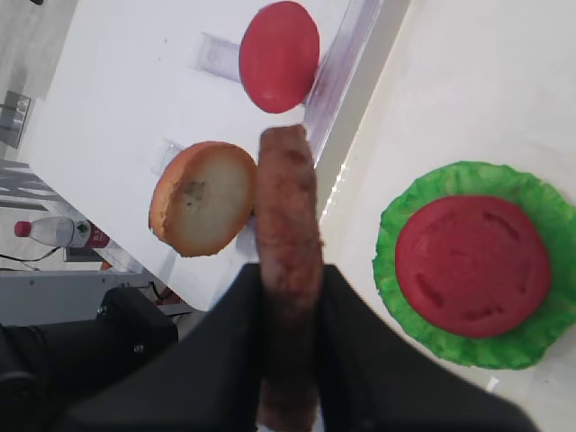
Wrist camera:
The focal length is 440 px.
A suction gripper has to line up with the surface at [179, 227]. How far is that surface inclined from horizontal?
87°
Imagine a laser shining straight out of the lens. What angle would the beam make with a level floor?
55°
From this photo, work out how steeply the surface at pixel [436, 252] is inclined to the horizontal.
3°
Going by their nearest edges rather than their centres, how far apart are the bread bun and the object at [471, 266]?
13.8 centimetres
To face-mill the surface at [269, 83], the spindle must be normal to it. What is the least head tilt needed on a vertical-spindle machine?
76°
